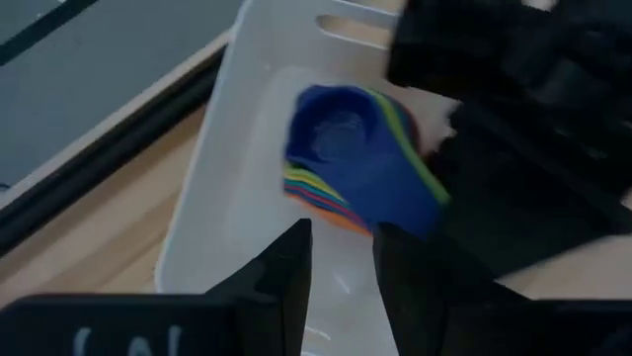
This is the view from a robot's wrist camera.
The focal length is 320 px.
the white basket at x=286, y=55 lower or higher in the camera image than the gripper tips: higher
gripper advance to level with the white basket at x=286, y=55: 17.8 centimeters
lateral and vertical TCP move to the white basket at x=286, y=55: left by 3.6 centimeters, up by 6.2 centimeters
